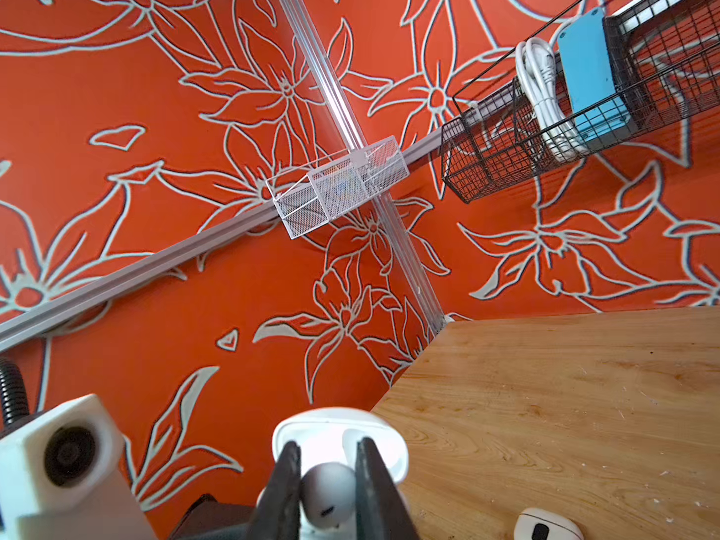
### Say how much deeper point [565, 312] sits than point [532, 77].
21.5 cm

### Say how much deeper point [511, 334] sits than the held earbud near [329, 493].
59.8 cm

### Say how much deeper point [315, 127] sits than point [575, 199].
17.9 cm

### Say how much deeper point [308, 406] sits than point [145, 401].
16.8 cm

